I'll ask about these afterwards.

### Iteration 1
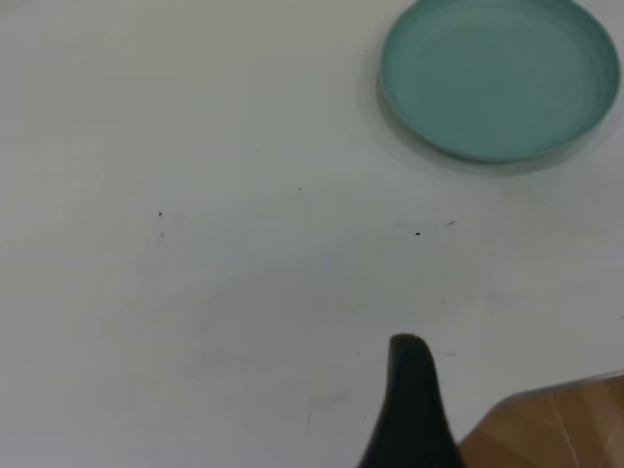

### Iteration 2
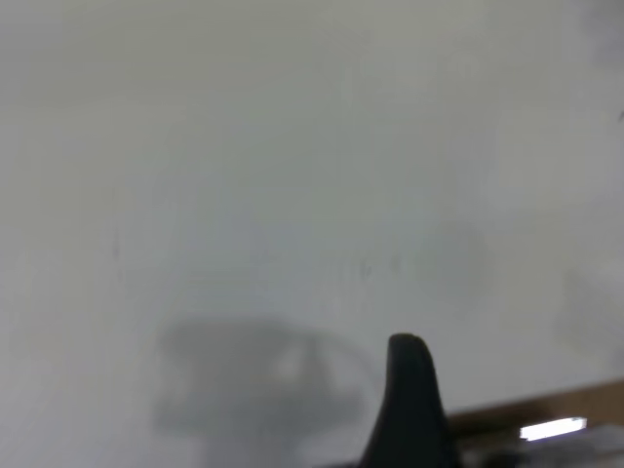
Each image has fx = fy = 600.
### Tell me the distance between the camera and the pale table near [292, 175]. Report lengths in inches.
20.8

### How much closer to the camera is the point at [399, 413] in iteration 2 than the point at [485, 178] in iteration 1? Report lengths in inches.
15.5

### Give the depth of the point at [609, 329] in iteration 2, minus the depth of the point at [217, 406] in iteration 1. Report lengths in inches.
4.0

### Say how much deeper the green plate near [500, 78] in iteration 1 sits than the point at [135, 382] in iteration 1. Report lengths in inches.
3.6

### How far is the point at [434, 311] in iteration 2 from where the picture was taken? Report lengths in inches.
20.5

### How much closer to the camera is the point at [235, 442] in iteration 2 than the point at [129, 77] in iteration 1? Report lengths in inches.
3.0

